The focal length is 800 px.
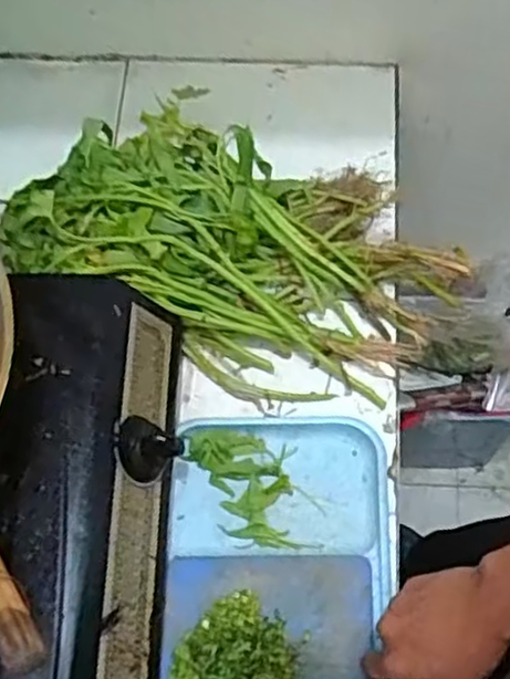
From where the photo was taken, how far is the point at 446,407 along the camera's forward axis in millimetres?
1200

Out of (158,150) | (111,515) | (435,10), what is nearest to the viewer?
(111,515)

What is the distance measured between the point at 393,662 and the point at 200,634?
6.16 inches

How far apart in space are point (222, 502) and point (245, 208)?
0.918 feet

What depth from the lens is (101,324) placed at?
67.3 cm

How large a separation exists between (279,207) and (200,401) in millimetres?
204

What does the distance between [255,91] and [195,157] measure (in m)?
0.176

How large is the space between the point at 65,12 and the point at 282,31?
0.847 ft

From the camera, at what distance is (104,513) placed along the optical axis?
0.610m

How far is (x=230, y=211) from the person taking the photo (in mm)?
758

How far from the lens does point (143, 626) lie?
60.5cm

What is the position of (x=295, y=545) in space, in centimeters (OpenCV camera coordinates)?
(3.5, 17.8, 67.6)

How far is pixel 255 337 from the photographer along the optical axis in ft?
2.490

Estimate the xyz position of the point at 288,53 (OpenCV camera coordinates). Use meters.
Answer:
(0.039, -0.319, 0.936)

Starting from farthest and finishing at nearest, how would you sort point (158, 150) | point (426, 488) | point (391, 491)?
point (426, 488), point (158, 150), point (391, 491)

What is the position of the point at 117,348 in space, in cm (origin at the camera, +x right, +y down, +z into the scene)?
(-11.1, 0.9, 67.1)

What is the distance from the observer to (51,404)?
63.5 centimetres

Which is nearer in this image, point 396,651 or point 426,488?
point 396,651

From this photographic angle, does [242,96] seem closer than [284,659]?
No

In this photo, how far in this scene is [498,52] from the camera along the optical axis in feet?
3.033

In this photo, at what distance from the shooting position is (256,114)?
917 millimetres

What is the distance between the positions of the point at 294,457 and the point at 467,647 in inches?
9.60

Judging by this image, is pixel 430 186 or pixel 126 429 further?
pixel 430 186
